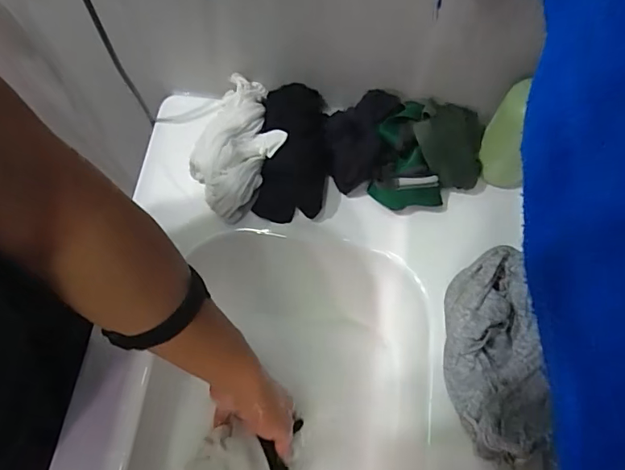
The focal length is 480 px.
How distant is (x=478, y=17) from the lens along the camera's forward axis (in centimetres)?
50.5

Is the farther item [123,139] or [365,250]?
[123,139]

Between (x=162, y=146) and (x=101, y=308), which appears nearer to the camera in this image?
(x=101, y=308)

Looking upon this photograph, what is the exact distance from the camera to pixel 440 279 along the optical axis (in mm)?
597

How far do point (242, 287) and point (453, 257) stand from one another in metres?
0.272

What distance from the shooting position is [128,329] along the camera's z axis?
0.398m

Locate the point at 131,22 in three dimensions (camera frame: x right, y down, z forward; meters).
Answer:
(-0.212, -0.248, 0.568)

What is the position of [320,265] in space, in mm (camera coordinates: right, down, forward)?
(10, 39, 601)

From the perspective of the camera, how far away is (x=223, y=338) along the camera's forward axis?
461 millimetres

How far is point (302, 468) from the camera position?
56.2 centimetres

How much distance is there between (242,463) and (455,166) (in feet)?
1.400

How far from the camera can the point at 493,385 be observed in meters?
0.463

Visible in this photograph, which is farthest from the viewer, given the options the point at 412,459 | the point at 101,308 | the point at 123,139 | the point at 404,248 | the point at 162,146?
the point at 123,139

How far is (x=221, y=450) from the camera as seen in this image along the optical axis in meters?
0.527

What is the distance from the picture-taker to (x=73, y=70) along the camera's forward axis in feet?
2.154

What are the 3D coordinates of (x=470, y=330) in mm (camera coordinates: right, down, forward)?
(158, 96, 479)

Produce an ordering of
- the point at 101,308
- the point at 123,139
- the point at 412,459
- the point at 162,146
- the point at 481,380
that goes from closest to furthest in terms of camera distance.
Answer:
the point at 101,308
the point at 481,380
the point at 412,459
the point at 162,146
the point at 123,139

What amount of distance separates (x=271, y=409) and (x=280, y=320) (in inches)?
5.93

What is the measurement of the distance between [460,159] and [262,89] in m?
0.264

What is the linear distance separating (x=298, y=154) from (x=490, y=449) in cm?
38.0

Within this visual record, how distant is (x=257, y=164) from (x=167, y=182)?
195 millimetres

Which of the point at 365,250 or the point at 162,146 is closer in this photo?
the point at 365,250

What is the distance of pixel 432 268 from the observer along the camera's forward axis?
0.599 metres
